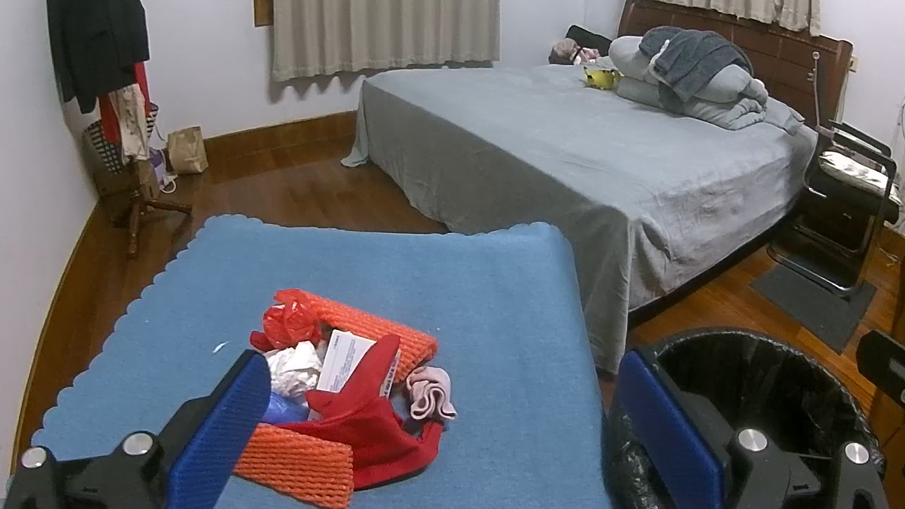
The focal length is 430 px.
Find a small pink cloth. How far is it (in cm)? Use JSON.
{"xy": [430, 392], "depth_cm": 34.4}
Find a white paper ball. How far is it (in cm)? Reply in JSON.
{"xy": [294, 366], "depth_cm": 32.9}
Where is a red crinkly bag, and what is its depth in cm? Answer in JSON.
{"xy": [287, 315], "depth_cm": 37.6}
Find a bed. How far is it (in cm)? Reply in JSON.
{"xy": [585, 157], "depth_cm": 108.1}
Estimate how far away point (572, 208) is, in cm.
100.2
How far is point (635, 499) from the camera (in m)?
0.265
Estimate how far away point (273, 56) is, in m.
2.251
